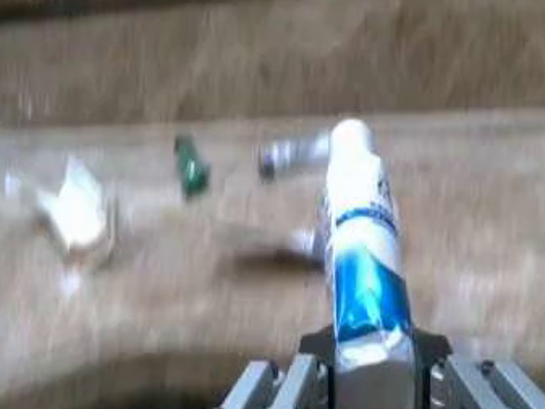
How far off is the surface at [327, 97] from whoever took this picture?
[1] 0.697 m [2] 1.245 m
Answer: [1] 0.697 m
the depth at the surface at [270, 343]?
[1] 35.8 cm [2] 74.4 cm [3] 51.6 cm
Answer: [1] 35.8 cm
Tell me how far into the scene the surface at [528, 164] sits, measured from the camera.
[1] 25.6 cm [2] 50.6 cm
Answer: [2] 50.6 cm
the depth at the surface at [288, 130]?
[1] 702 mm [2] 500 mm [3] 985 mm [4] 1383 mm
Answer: [1] 702 mm
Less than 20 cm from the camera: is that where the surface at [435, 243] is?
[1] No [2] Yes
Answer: [1] No
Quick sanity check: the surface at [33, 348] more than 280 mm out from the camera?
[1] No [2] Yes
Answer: [2] Yes
